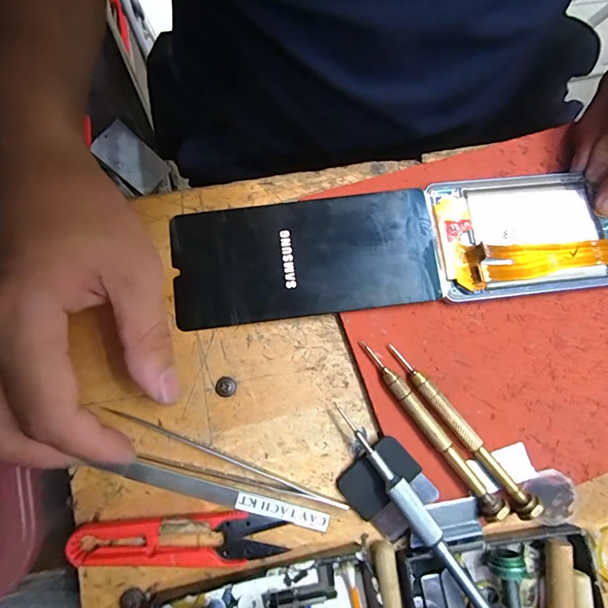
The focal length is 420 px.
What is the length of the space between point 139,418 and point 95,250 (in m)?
0.094

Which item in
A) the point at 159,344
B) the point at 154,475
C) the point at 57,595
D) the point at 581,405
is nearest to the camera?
the point at 159,344

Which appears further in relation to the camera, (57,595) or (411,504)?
(57,595)

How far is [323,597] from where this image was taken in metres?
0.207

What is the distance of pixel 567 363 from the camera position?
24.3cm

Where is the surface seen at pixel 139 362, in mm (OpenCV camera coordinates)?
(-74, 26, 187)

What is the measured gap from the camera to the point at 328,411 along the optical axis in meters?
0.230

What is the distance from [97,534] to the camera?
0.198 m

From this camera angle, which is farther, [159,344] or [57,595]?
[57,595]

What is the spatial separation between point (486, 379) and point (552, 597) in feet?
0.362

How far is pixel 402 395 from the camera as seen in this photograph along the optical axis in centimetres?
22.4

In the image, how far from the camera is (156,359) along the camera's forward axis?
7.51 inches

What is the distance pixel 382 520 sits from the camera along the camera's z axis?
0.713 feet

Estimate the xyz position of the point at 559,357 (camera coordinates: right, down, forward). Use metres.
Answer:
(0.149, 0.031, 0.243)

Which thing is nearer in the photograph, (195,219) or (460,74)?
(195,219)

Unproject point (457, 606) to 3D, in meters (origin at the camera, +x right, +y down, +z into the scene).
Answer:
(0.076, 0.150, 0.207)

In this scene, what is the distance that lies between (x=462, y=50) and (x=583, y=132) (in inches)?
3.72

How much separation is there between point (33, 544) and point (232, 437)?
0.412ft

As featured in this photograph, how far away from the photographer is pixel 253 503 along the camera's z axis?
0.703 feet

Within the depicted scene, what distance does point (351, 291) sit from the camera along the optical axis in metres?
0.236

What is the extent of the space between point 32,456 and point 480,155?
0.291m

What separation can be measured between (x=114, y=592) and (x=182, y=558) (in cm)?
3.7

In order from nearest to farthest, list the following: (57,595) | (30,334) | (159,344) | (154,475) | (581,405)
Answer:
(30,334)
(159,344)
(154,475)
(581,405)
(57,595)
